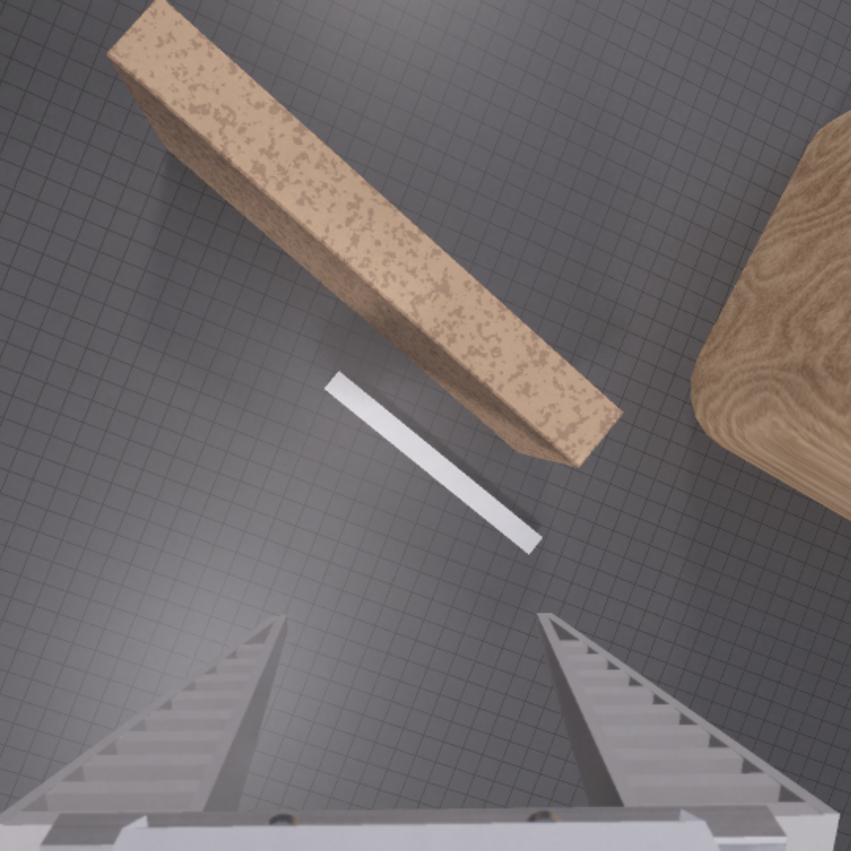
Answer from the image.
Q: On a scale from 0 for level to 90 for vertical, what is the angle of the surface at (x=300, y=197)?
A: Around 0°.
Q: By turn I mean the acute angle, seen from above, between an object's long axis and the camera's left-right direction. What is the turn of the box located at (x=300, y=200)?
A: Around 40°.
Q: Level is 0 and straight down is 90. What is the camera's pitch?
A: Around 81°.
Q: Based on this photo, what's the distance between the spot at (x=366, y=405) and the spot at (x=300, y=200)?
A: Around 10 cm.
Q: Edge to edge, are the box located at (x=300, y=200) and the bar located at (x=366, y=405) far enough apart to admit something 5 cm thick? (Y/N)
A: N.
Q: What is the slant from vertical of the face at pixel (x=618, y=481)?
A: Around 90°.
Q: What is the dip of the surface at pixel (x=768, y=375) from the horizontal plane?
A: Around 90°.
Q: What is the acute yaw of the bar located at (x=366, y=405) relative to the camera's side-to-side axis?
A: Around 39°.
